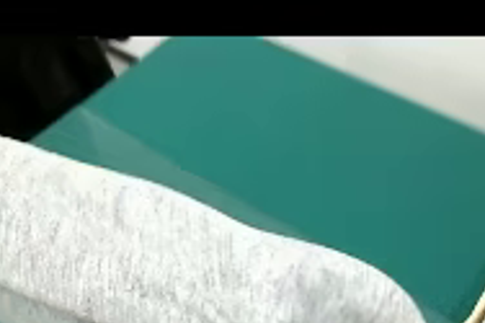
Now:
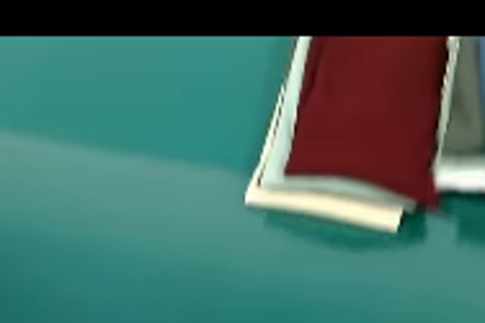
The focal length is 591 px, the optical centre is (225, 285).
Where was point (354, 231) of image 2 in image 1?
out of view
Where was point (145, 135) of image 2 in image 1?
[359, 248]
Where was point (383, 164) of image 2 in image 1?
out of view
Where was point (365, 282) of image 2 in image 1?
out of view
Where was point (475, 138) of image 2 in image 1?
out of view
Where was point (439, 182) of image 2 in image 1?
out of view
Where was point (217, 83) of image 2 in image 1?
[449, 217]
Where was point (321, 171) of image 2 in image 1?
out of view
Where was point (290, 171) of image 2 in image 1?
out of view
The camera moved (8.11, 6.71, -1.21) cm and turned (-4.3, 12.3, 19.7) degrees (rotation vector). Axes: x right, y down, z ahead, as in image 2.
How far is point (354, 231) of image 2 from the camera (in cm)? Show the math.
Same point in image 1: out of view, so can't triangulate
Estimated depth ~ 69.3 cm
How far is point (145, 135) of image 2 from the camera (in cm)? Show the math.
Same point in image 1: (359, 248)
Lens distortion: small
Corrected for the turn = (359, 248) rotated by (4.3, -12.3, -19.7) degrees = (205, 184)
Disparity in x = 205 - 145 = 60 px
Pixels from centre = 205 - 225 = -20 px
Depth = (focal length * move right - pixels from centre * move ahead) / disparity = (591 * 8.11 - (-20) * (-1.21)) / 60 = (4793.01 - 24.2) / 60 = 4768.81 / 60 = 79.5 cm
